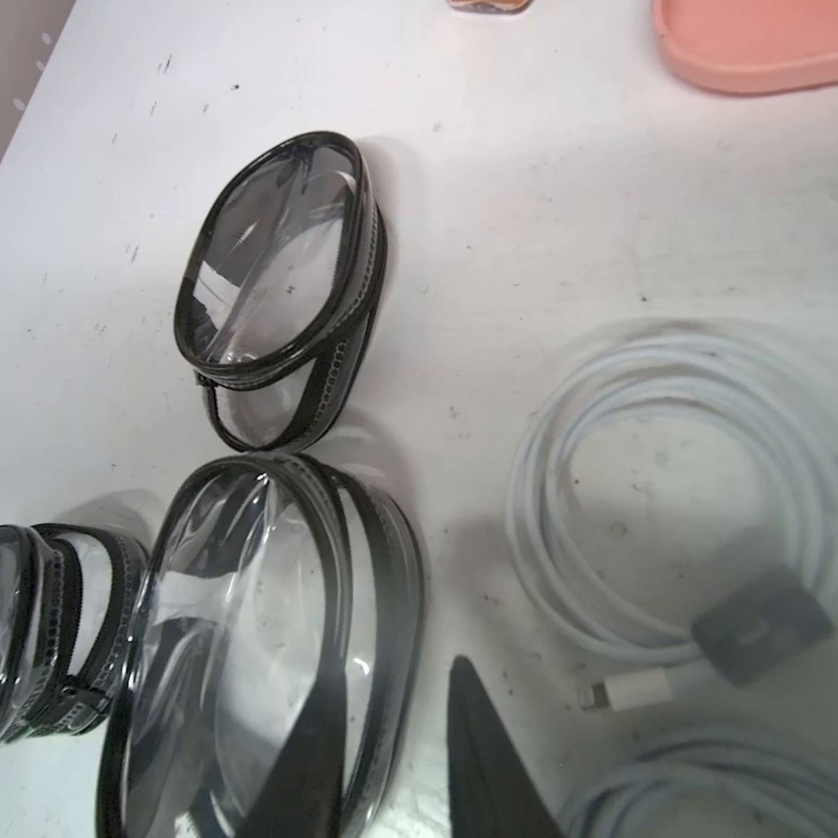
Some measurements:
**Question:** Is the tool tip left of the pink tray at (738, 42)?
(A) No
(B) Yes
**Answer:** (B)

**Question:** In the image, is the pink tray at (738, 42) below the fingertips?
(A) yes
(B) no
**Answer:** (B)

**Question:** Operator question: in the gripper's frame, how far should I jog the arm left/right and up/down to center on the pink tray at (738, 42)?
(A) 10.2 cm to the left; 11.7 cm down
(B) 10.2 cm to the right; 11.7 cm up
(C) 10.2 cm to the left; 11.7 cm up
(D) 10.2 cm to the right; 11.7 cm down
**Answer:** (B)

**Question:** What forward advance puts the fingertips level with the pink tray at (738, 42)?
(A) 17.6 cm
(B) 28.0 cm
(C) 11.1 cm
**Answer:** (C)

